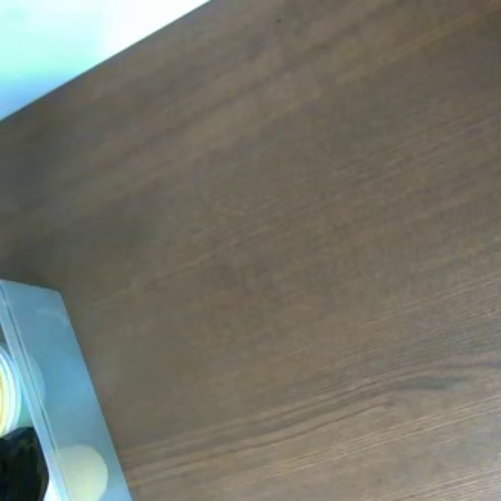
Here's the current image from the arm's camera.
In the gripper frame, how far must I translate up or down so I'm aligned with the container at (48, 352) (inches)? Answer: Move the gripper 7 in down.
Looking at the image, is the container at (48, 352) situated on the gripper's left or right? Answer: The container at (48, 352)? left.
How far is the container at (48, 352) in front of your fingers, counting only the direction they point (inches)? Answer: Around 12 in forward.
